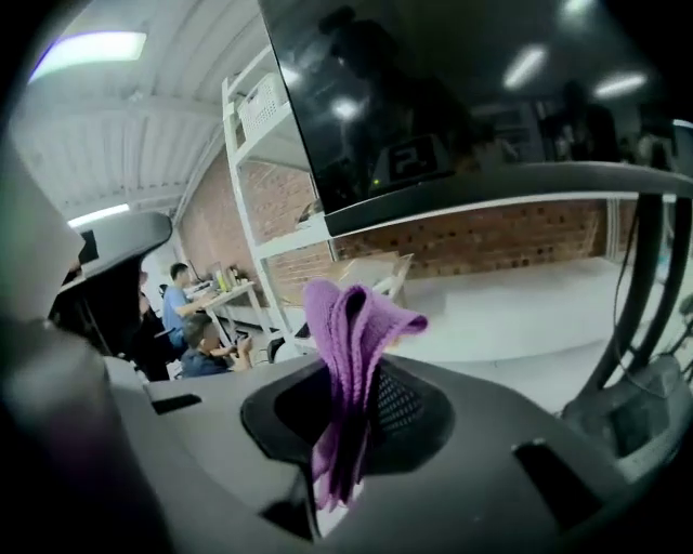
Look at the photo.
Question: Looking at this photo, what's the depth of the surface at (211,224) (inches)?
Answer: Depth: 79.5 inches.

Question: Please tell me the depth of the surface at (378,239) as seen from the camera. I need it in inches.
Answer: The camera is 39.8 inches from the surface at (378,239).

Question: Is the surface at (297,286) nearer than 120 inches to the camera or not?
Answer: yes

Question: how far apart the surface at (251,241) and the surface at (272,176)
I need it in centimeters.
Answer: About 103.9 centimeters, straight-line.

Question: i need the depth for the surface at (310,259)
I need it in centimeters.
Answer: The surface at (310,259) sits about 140.0 centimeters away.

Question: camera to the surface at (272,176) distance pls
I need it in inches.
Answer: Approximately 50.0 inches.

